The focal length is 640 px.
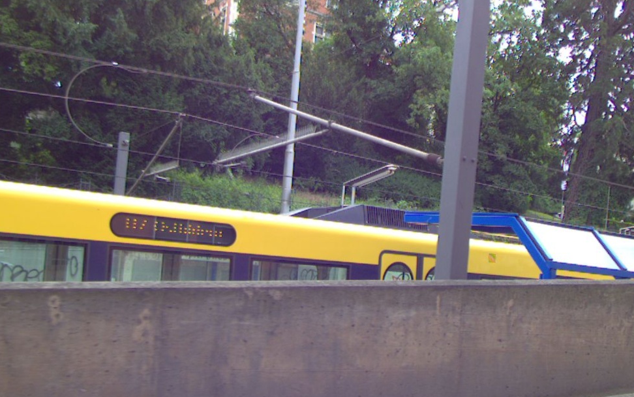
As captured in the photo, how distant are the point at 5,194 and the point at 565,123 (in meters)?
40.8

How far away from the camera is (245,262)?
410 inches

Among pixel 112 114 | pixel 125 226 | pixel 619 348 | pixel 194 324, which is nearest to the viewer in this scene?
pixel 194 324

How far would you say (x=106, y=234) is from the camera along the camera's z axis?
6.86 meters

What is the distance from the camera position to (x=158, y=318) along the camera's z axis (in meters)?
3.86

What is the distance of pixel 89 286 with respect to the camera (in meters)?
3.62

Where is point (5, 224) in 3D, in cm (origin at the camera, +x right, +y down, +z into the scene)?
(-310, 25, 634)

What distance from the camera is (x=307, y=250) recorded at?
8157mm

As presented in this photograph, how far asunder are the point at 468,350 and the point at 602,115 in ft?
116

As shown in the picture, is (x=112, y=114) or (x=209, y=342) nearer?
(x=209, y=342)

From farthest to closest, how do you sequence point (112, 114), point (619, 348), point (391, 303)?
point (112, 114), point (619, 348), point (391, 303)

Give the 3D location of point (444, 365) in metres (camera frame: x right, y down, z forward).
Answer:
(1.02, 1.29, 5.06)

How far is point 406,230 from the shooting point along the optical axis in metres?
9.07

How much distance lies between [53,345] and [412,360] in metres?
2.63

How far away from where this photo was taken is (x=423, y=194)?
37243 millimetres

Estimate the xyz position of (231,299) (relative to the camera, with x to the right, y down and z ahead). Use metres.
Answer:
(-0.55, 0.62, 4.09)

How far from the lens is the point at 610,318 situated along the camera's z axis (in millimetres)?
6219

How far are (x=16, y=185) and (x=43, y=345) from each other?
3397 mm

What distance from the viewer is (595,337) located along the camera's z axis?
6090 mm

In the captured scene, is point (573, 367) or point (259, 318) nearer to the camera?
point (259, 318)

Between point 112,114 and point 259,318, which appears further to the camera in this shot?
point 112,114

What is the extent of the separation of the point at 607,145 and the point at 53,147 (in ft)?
91.1

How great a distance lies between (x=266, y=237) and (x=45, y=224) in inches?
100.0
